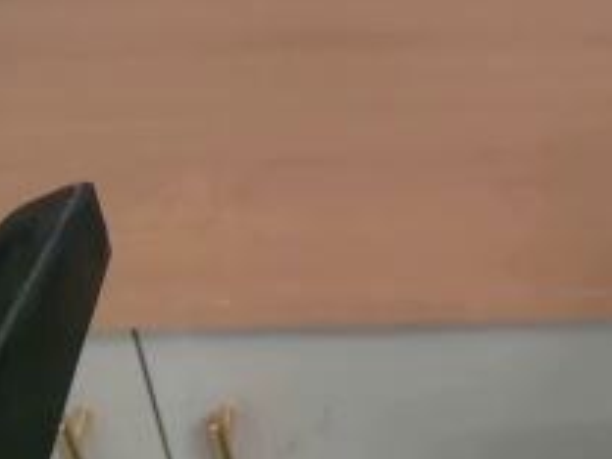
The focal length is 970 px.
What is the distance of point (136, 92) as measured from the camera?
23.29 inches

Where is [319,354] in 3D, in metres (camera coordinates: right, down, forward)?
(0.007, 0.061, 0.463)

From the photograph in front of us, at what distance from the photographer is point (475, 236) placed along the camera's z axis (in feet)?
1.510

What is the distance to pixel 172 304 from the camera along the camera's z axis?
438 millimetres

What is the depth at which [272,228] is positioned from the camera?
1.555 ft

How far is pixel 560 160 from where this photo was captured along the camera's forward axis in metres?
0.506

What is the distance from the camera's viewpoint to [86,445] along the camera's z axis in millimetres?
513

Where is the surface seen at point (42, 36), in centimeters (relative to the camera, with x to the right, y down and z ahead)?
(-17.3, -12.7, 65.7)

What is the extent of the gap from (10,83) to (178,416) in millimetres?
244

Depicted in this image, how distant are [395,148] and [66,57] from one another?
0.778 ft

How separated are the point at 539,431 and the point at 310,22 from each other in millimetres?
315

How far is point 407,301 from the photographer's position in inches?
16.92

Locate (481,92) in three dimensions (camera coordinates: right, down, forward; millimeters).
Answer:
(105, -81, 567)

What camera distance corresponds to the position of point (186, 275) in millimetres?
451

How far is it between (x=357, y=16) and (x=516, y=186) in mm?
221

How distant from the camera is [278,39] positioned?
2.088 feet

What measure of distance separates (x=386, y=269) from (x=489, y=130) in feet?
0.438

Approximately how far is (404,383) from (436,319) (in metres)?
0.059
